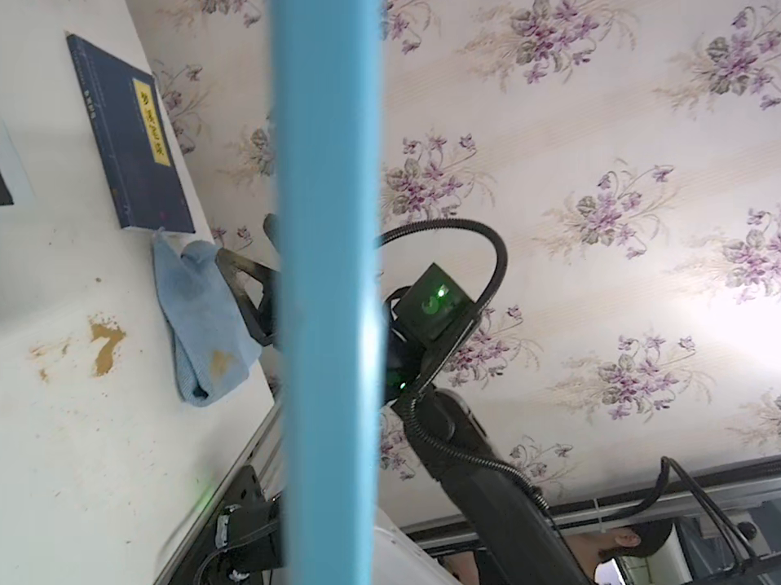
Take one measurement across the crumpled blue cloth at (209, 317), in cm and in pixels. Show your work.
Real span ≈ 17.0 cm
Edges: (193, 240), (226, 394)
Span in the image = sqrt((226 - 193)^2 + (394 - 240)^2) = 157 px
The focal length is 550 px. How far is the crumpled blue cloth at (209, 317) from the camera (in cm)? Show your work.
Depth = focal length * real span / span in the image = 550 * 17.0 / 157 = 59.6 cm
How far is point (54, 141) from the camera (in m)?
0.491
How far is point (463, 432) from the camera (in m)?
0.488
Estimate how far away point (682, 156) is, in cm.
70.3
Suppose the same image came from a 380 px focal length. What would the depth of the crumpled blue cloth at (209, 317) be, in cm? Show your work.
Depth = focal length * real span / span in the image = 380 * 17.0 / 157 = 41.1 cm
